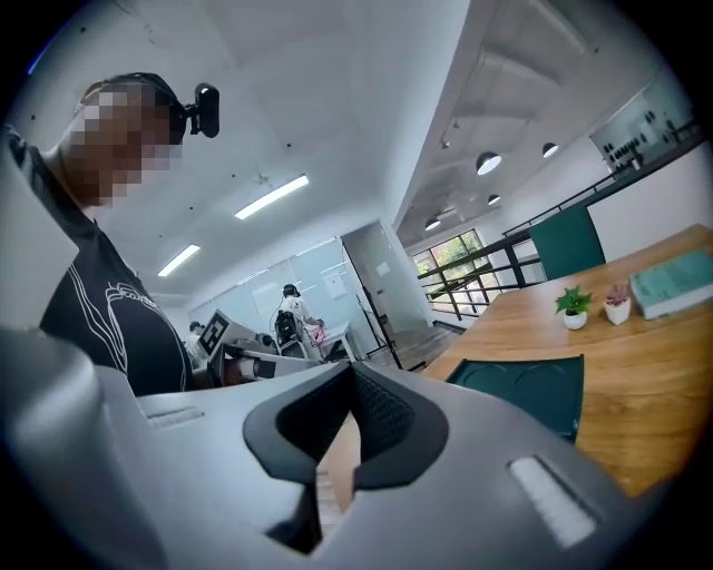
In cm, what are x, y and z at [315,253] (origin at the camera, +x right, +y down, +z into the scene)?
(-75.2, -54.3, 322.7)

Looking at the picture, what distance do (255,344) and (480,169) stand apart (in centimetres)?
357.7

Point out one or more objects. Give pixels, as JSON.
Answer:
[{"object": "green lid", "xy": [536, 390]}]

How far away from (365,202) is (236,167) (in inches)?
97.07

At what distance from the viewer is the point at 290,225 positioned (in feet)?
10.925

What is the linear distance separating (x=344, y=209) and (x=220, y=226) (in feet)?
8.694

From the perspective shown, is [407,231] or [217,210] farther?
[407,231]

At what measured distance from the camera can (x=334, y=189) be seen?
10.485 ft

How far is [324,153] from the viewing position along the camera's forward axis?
8.140 feet

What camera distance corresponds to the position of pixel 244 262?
3269 millimetres

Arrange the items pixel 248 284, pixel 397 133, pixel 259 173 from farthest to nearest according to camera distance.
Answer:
1. pixel 248 284
2. pixel 259 173
3. pixel 397 133

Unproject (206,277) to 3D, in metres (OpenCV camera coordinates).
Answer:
(-3.544, -0.076, 3.287)

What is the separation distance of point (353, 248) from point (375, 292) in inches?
42.97

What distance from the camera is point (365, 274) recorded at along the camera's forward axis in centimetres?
378.4

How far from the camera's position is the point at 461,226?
4.881m

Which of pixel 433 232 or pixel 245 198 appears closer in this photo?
pixel 245 198

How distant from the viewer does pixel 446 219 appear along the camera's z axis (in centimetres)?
483.0

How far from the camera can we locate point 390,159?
6.901 ft
